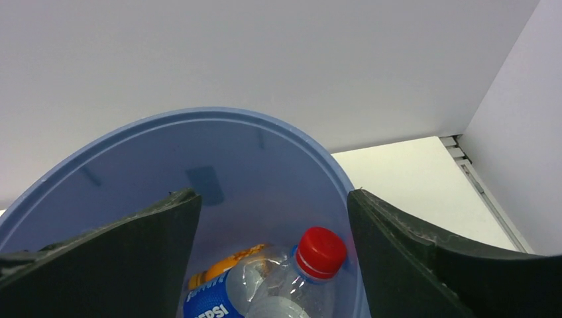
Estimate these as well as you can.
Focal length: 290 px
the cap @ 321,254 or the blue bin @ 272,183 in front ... cap
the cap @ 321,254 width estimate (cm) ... 3.0
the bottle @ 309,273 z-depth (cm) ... 19.2
